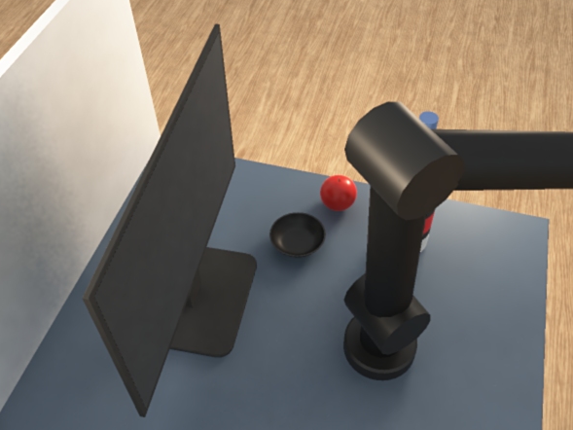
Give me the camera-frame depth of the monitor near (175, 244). ~961 mm.
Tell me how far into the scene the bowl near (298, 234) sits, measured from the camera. ~1252 mm.
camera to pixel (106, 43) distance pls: ~1126 mm.
